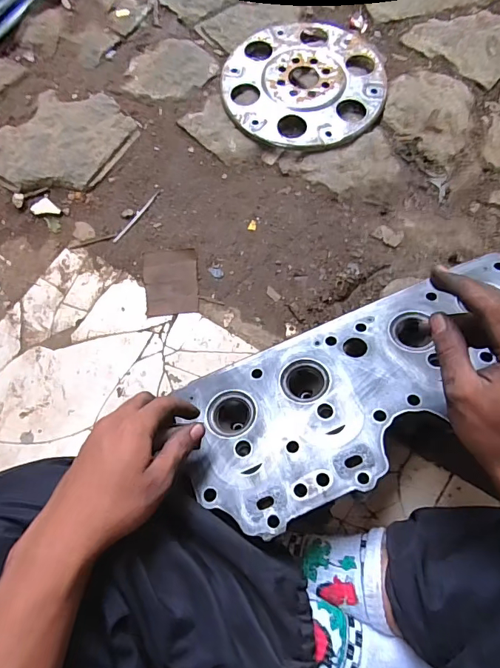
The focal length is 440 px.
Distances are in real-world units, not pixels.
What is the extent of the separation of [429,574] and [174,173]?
0.615 m

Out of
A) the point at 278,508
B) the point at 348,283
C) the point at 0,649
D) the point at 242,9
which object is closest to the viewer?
the point at 0,649

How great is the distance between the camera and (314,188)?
66.1 cm

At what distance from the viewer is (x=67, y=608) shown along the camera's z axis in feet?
0.932

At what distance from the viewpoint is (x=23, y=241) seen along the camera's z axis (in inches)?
25.46

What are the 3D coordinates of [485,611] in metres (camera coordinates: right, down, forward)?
(0.185, 0.218, 0.342)

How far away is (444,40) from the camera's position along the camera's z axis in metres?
0.743

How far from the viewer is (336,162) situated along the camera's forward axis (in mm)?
666

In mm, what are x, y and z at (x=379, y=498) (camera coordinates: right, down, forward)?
(158, 200, 533)

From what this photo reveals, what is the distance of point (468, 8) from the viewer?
76.6 cm

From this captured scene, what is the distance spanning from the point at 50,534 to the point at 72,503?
0.022m

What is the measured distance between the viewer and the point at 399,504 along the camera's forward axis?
0.530m

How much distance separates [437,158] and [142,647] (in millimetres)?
715

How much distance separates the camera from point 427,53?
738 mm

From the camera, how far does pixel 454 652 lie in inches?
13.74

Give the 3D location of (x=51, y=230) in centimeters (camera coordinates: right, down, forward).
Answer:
(-29.7, -15.4, 65.1)

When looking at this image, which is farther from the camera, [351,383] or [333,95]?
[333,95]

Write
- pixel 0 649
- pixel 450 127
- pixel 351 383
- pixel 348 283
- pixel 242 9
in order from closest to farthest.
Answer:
pixel 0 649 < pixel 351 383 < pixel 348 283 < pixel 450 127 < pixel 242 9

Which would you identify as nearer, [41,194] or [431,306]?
[431,306]

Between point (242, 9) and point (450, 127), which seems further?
point (242, 9)

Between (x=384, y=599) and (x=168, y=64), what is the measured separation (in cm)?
81.2

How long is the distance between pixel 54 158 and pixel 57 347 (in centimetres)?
29.4

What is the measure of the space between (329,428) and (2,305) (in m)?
0.489
